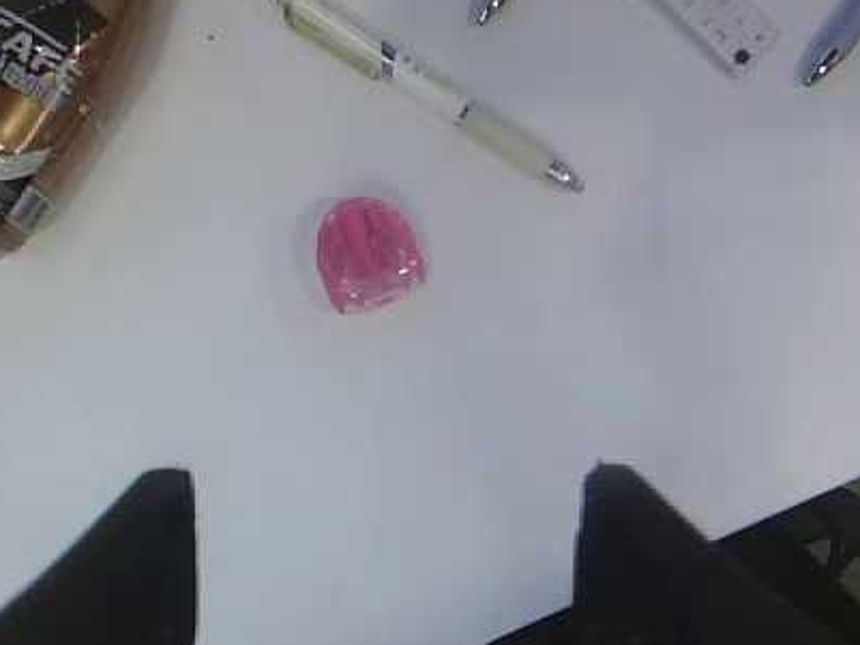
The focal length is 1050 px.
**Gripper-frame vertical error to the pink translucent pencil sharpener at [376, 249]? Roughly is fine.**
It's 61 millimeters down in the gripper's frame.

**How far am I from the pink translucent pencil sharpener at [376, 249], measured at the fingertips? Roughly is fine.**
That's about 270 millimeters.

